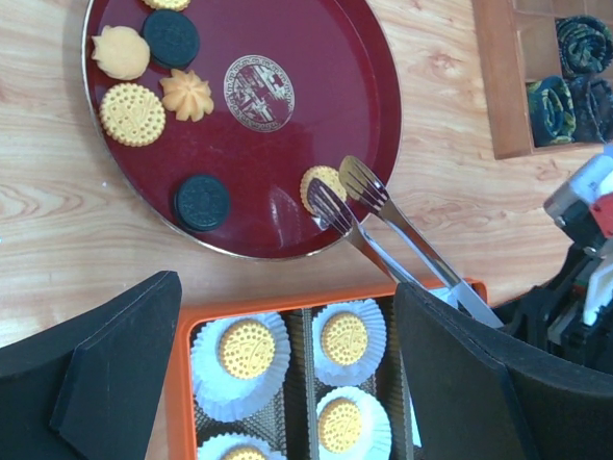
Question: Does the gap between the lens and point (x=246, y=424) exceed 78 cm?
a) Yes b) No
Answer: b)

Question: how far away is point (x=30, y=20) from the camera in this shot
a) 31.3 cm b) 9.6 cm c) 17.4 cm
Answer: a)

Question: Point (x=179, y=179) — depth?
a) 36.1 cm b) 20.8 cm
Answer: a)

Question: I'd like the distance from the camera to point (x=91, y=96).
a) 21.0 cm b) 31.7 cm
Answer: b)

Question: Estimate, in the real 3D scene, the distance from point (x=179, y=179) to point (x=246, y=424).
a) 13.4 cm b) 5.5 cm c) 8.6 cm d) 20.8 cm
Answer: d)

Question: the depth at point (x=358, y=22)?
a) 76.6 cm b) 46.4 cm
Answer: b)

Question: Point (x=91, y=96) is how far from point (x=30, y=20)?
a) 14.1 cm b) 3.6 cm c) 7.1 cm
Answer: c)

